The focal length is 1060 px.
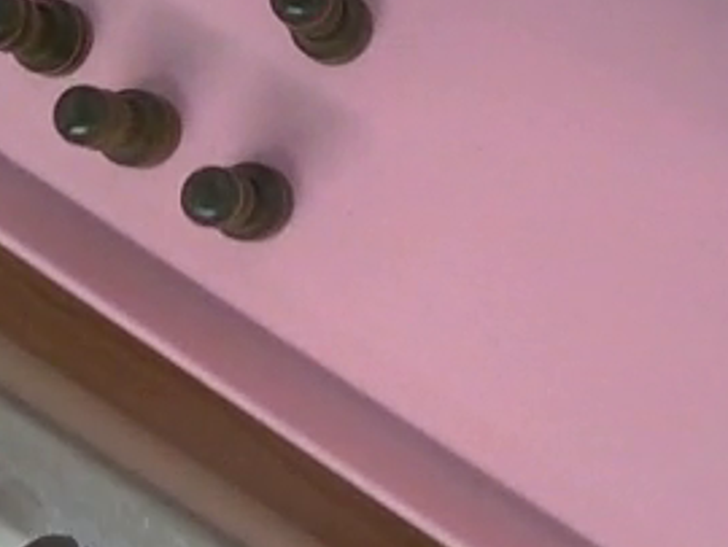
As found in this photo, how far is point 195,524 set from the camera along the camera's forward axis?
191 mm

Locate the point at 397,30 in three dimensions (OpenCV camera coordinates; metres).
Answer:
(0.007, -0.047, 0.203)

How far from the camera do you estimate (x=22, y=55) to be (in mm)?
206

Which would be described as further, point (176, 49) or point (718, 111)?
point (176, 49)

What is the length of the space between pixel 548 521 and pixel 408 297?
5.0cm

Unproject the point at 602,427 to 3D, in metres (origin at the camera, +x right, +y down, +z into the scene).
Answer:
(0.045, 0.029, 0.195)

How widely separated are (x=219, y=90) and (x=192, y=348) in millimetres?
51

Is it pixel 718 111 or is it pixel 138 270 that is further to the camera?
pixel 138 270

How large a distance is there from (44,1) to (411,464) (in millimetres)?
115

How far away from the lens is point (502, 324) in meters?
0.199

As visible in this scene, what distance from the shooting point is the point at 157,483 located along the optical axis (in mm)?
197

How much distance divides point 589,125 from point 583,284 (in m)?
0.030

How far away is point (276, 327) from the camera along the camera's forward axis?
0.210 meters

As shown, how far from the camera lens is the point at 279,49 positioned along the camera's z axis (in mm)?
208

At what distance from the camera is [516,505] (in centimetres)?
19.9

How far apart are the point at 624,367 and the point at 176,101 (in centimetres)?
10.2

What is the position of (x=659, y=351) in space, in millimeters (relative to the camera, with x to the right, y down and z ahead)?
(55, 14, 193)

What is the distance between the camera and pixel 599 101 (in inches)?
7.65

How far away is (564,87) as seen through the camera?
0.196 meters

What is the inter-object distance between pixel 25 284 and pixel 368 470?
0.275 feet

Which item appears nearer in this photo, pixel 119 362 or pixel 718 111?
pixel 718 111
